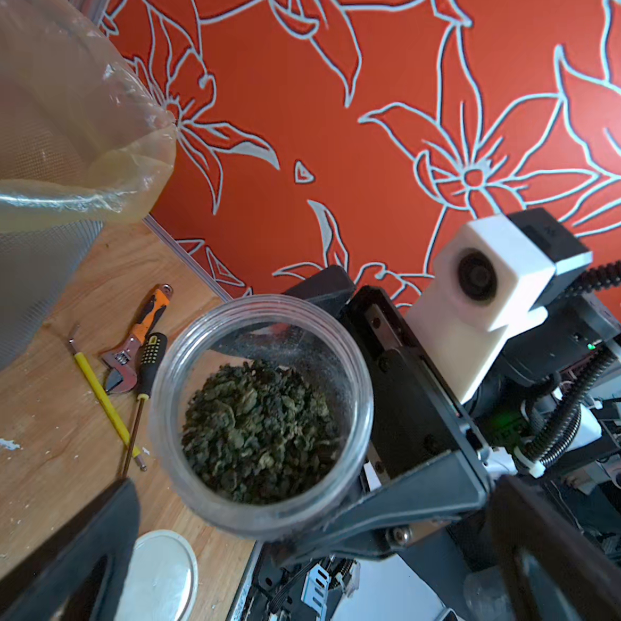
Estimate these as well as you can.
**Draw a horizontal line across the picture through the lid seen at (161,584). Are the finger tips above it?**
yes

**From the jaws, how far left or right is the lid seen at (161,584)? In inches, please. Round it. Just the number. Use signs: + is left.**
5

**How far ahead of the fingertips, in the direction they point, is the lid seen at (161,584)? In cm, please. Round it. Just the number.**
11

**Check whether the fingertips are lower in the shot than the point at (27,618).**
no

